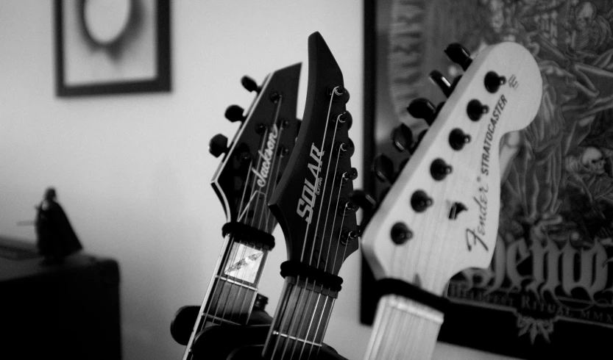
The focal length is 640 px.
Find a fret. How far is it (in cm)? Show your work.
Position in the image: (296, 339)
Endpoints: (272, 332), (321, 345)
Apparent span = sqrt((321 - 272)^2 + (345 - 332)^2) = 51 px
Actual span ≈ 4.0 cm
Distance = focal length * actual span / apparent span = 640 * 4.0 / 51 = 50.2 cm
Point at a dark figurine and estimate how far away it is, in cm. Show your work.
Position in the image: (54, 231)
Endpoints: (47, 189), (60, 261)
Apparent span = sqrt((60 - 47)^2 + (261 - 189)^2) = 73 px
Actual span ≈ 10.1 cm
Distance = focal length * actual span / apparent span = 640 * 10.1 / 73 = 88.5 cm
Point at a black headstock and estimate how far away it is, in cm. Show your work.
Position in the image: (321, 171)
Endpoints: (316, 266), (323, 39)
Apparent span = sqrt((323 - 316)^2 + (266 - 39)^2) = 227 px
Actual span ≈ 18.2 cm
Distance = focal length * actual span / apparent span = 640 * 18.2 / 227 = 51.3 cm
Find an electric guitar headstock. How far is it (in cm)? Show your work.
Position in the image: (455, 173)
Endpoints: (404, 281), (512, 42)
Apparent span = sqrt((512 - 404)^2 + (281 - 42)^2) = 262 px
Actual span ≈ 19.1 cm
Distance = focal length * actual span / apparent span = 640 * 19.1 / 262 = 46.7 cm
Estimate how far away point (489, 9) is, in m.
0.652
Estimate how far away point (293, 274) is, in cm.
49.6
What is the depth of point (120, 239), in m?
1.020
